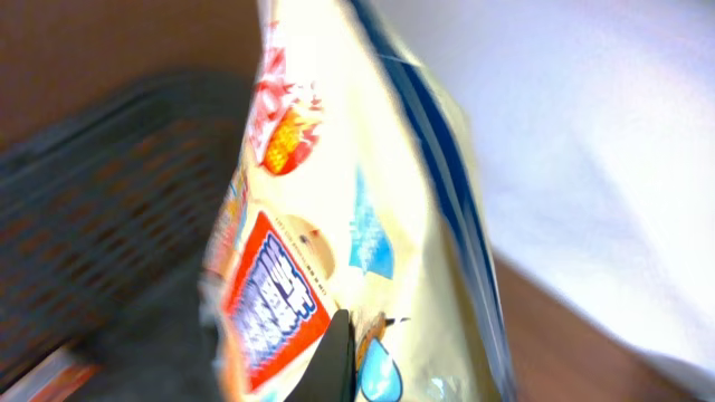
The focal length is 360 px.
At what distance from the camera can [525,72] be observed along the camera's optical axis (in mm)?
366

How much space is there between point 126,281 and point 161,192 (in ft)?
0.367

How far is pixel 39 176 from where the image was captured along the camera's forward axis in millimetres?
311

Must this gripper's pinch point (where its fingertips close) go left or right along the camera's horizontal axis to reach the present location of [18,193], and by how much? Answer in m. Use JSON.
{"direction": "left", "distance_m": 0.288}

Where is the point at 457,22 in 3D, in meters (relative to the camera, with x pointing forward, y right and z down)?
(0.372, 0.102, -0.185)

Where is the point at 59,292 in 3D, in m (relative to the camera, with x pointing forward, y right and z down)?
(0.358, -0.299, 0.090)

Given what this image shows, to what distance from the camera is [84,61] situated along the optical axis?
1.067 ft

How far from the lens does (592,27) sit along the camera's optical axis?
1.006 feet

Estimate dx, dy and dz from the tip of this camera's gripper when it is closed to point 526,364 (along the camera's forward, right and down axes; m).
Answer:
(0.419, 0.241, 0.199)

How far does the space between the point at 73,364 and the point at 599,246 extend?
625mm

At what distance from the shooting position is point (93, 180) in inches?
13.49

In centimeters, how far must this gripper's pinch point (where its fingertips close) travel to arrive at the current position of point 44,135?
35.4

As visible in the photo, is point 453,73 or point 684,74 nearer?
point 684,74

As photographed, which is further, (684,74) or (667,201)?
(667,201)

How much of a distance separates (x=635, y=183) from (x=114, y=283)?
1.872 feet

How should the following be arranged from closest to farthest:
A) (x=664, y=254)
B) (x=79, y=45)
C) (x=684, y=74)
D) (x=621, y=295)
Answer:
(x=684, y=74)
(x=79, y=45)
(x=664, y=254)
(x=621, y=295)

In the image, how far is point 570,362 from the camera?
0.524 metres

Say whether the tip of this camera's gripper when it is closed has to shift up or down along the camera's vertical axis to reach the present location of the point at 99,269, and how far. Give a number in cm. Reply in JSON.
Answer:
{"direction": "down", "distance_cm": 3.8}

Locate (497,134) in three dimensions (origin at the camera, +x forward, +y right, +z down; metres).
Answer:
(0.436, 0.167, -0.081)

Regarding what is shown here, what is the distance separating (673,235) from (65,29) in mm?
634

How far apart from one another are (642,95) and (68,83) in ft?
1.668

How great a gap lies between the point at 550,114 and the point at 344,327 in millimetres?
382

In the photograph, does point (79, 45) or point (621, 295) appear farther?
point (621, 295)

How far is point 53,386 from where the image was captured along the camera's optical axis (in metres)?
0.362

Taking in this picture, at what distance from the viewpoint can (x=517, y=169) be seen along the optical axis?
0.453m

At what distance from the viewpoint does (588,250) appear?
0.476 m

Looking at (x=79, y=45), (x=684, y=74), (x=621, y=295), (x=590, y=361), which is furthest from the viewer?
(x=590, y=361)
